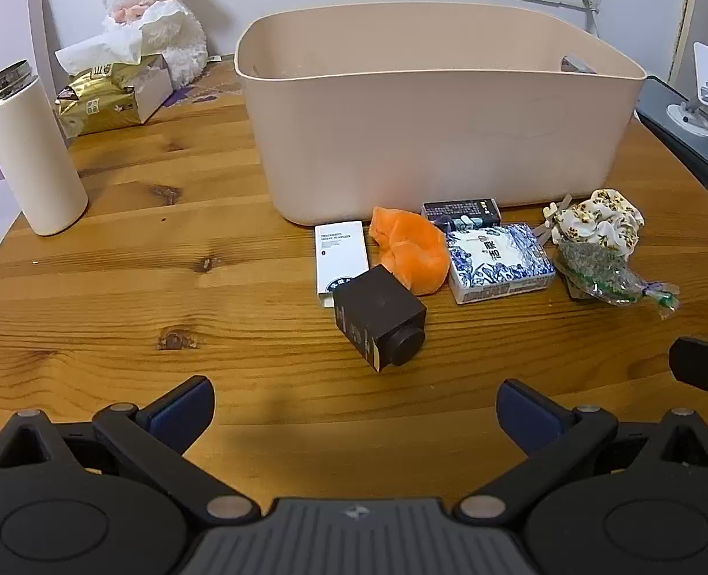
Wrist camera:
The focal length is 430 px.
- How far is the surface at <30, 518> away from the surface at <163, 419>? Answer in cm.
- 6.3 centimeters
- Compared to the surface at <314, 88>, how much farther from the lens is the surface at <189, 76>? Answer in cm.
- 31.9 centimeters
- Please report the distance between the lens and the surface at <381, 121>. Answer in cm.
- 23.5 centimeters
